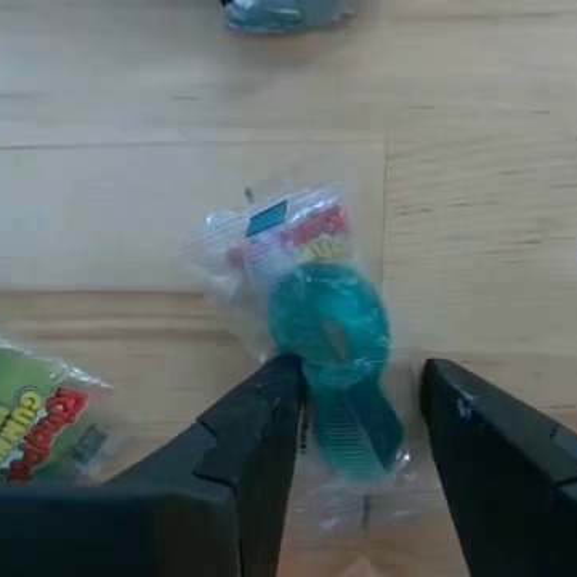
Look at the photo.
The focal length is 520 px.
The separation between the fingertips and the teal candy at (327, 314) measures 0.020 m.
